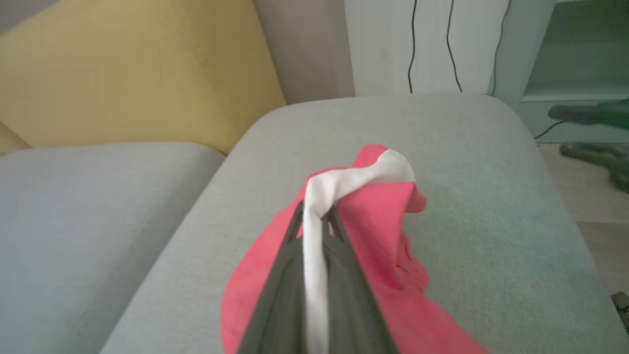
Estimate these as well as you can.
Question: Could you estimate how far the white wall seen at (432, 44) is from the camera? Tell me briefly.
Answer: The z-distance from the camera to the white wall seen at (432, 44) is 0.816 meters.

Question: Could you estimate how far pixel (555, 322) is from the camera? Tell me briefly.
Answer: The z-distance from the camera to pixel (555, 322) is 0.189 meters.

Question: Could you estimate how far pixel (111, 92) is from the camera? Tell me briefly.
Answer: The z-distance from the camera to pixel (111, 92) is 0.582 meters.

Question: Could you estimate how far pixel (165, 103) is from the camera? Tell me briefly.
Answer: The z-distance from the camera to pixel (165, 103) is 0.566 meters.

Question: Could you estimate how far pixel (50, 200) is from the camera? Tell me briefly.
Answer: The z-distance from the camera to pixel (50, 200) is 0.548 meters.

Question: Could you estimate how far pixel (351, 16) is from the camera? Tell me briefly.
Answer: The z-distance from the camera to pixel (351, 16) is 0.823 meters.

